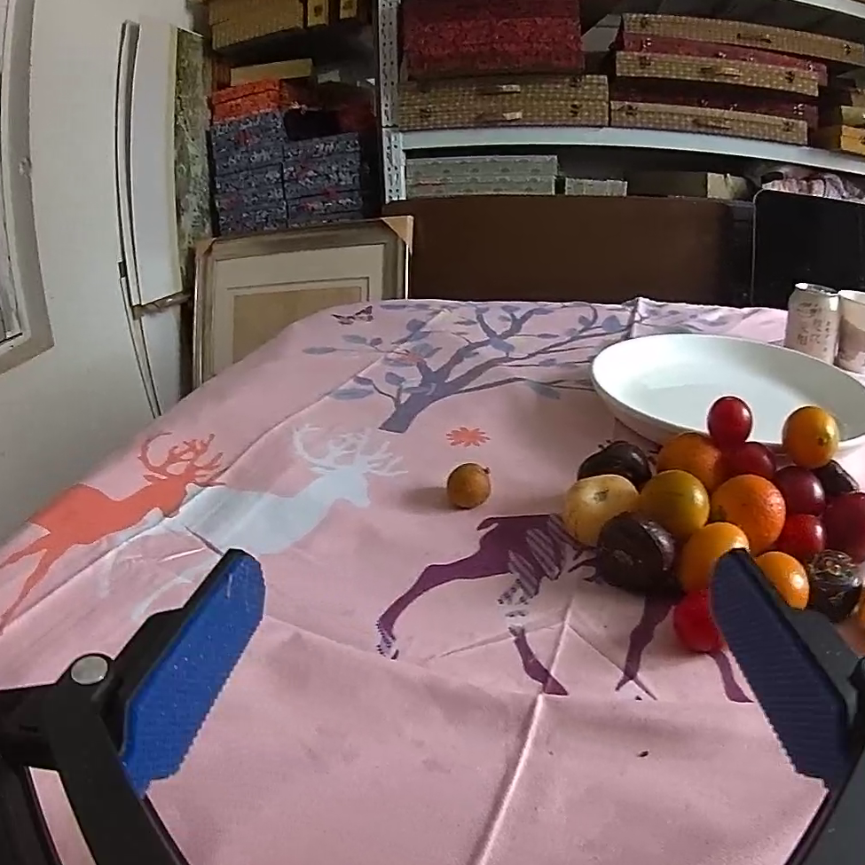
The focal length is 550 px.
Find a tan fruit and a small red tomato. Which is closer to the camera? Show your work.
Tan fruit: pixel (599, 498), depth ≈ 28.4 cm
Small red tomato: pixel (693, 622), depth ≈ 21.1 cm
Depths: 21.1 < 28.4
Closer to the camera: small red tomato
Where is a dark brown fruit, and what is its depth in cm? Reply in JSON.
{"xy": [633, 549], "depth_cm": 24.5}
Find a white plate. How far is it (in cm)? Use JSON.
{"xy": [658, 385], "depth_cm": 47.8}
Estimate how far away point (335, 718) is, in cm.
18.7
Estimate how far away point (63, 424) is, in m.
1.029
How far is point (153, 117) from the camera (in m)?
1.143
